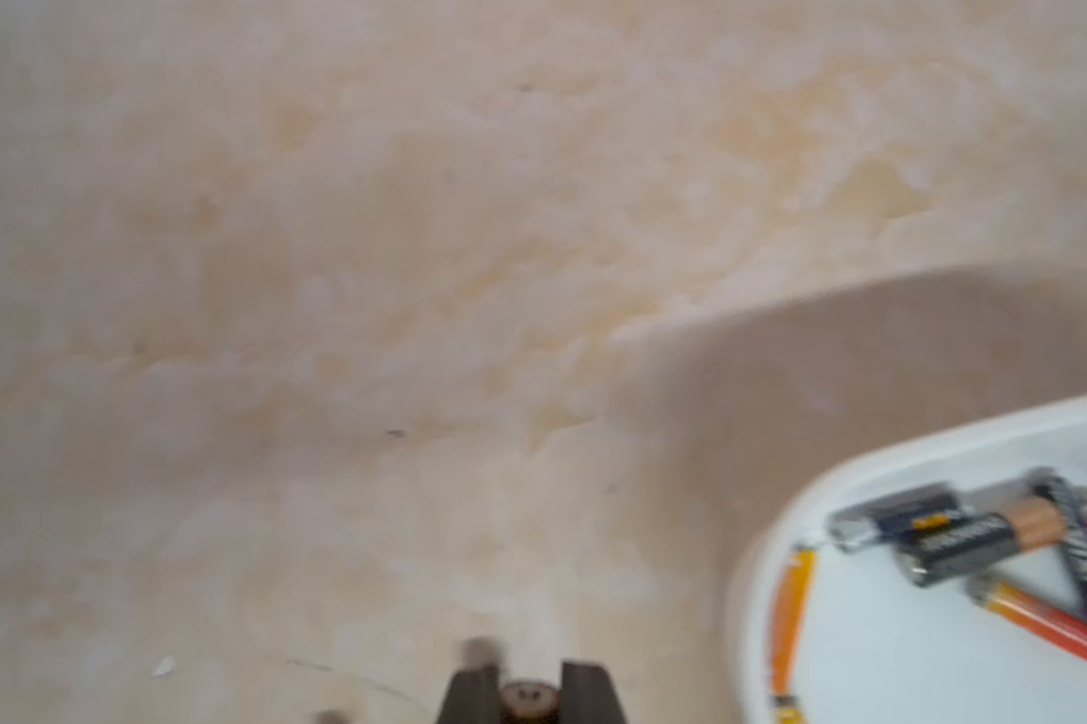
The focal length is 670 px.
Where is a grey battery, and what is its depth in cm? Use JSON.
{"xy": [913, 512], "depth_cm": 21.4}
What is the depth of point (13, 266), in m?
0.25
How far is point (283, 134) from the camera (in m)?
0.27
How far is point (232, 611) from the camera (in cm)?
21.8
